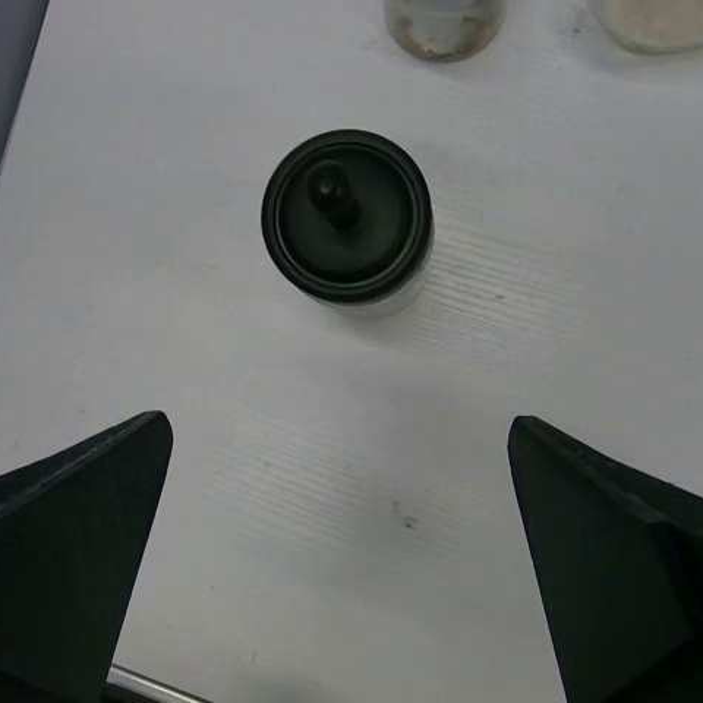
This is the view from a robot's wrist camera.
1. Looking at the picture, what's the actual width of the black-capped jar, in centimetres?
6.2cm
